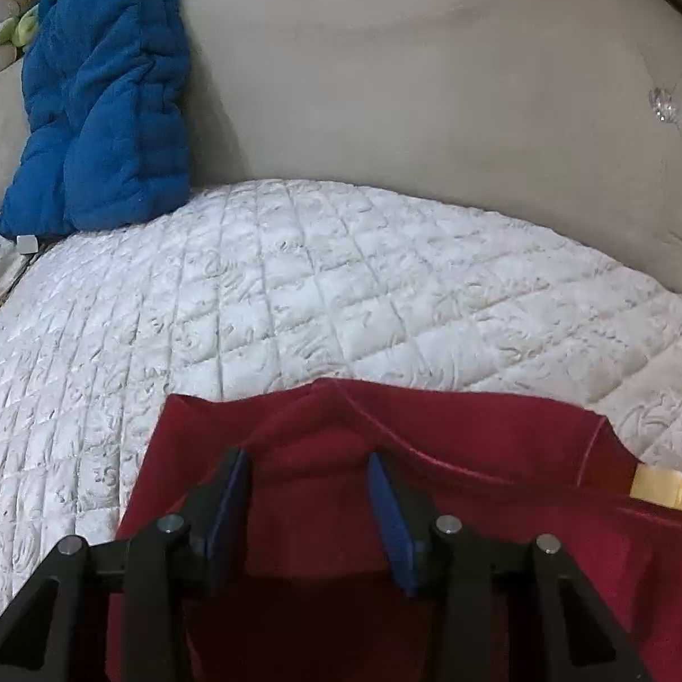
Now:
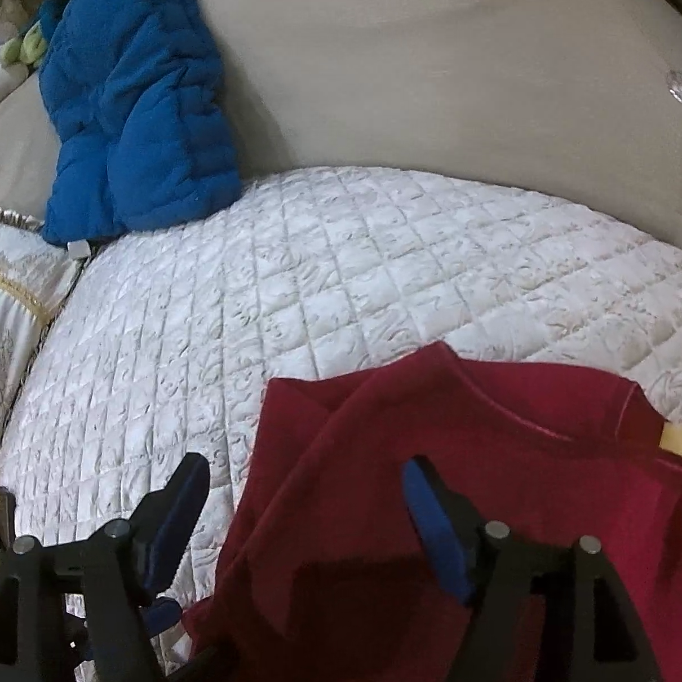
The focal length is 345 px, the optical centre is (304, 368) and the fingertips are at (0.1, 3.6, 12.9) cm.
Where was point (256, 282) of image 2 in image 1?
[177, 288]
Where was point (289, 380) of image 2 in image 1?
[188, 398]
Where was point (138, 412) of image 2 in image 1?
[43, 417]
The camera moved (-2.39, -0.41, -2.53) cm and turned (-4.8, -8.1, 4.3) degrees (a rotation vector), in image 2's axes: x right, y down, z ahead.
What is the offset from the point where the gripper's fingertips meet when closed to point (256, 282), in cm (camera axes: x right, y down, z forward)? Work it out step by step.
Same point in image 1: (177, 288)
Lens distortion: too large to triangulate
Depth by eye: about 25.6 cm
Right of the camera = (x - centre x) * depth / focal length = (256 - 304) * 25.6 / 345 = -3.6 cm
Down from the camera = (y - centre y) * depth / focal length = (282 - 368) * 25.6 / 345 = -6.4 cm
From the fingertips = (right, down, depth) - fingertips = (-3.6, -6.4, 25.6) - (0.1, 3.6, 12.9) = (-3.7, -10.0, 12.7) cm
Is that point where the fingertips would close? no
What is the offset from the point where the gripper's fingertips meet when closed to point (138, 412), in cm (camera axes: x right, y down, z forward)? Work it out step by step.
Same point in image 1: (43, 417)
Lens distortion: too large to triangulate
Depth by eye: about 23.7 cm
Right of the camera: about -12.5 cm
Down from the camera: about 3.4 cm
From the fingertips = (right, down, depth) - fingertips = (-12.5, 3.4, 23.7) - (0.1, 3.6, 12.9) = (-12.6, -0.2, 10.8) cm
Is that point where the fingertips would close? no
